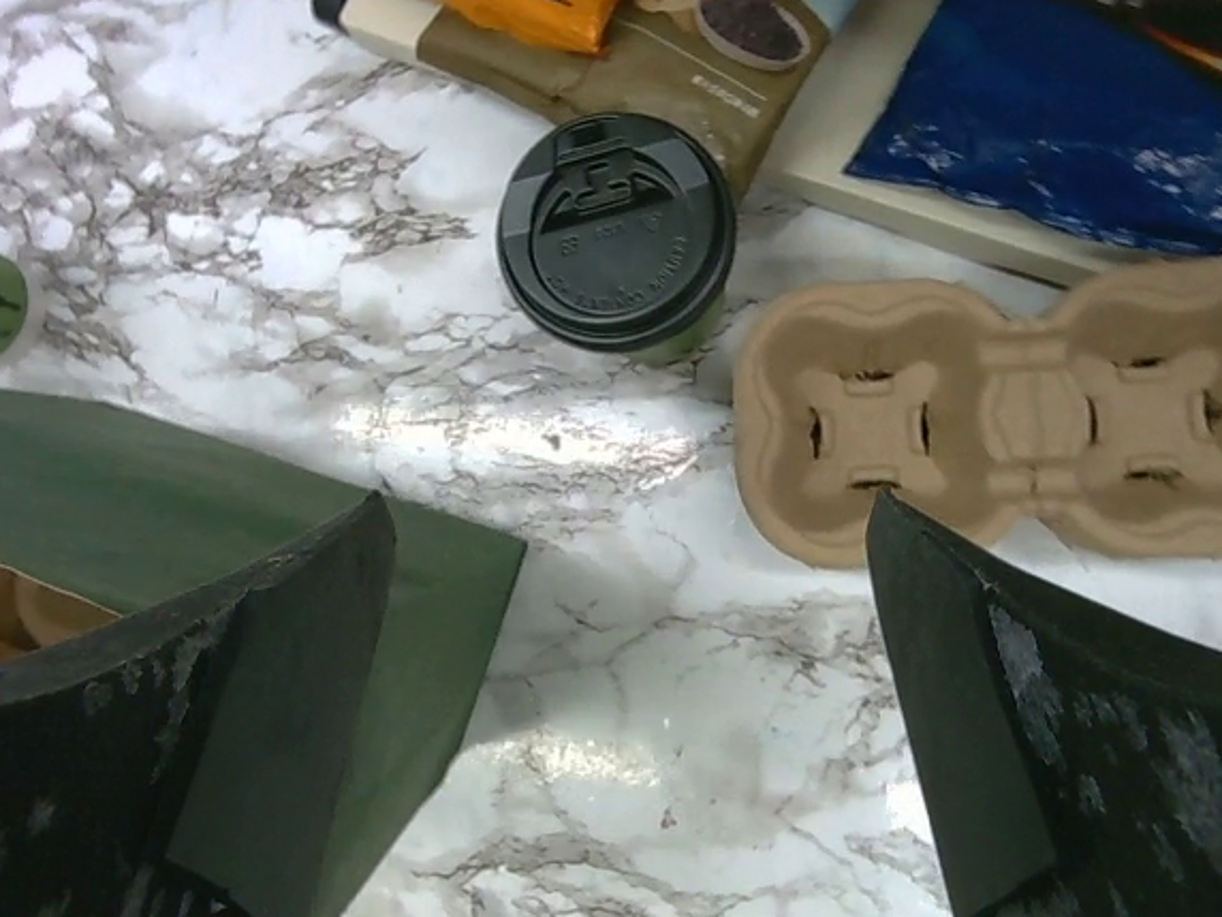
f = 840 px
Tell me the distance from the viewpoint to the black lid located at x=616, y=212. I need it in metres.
approx. 0.302 metres

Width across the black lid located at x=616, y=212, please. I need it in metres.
approx. 0.085 metres

